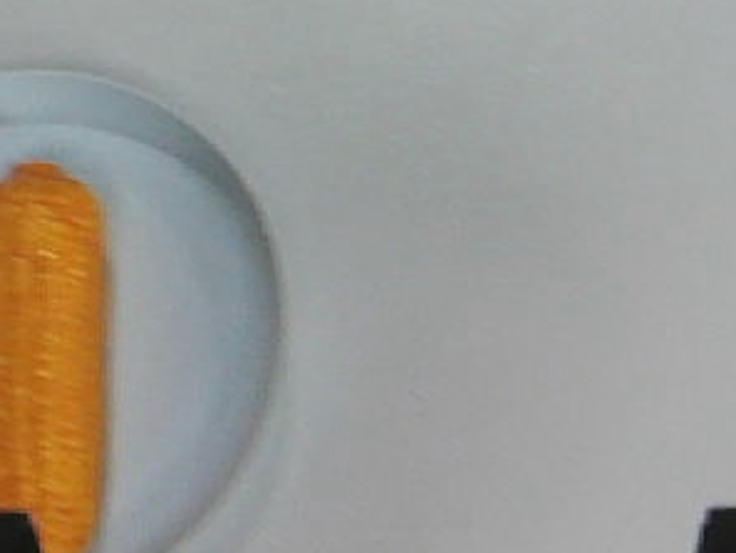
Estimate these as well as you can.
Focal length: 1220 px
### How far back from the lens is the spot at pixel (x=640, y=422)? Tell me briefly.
Close to 39.5cm.

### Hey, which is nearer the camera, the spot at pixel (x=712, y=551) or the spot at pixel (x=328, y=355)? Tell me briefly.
The spot at pixel (x=712, y=551) is in front.

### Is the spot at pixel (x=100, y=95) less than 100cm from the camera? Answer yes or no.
yes

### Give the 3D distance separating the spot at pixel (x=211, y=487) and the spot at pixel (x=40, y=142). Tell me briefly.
Best guess: 13.3cm.

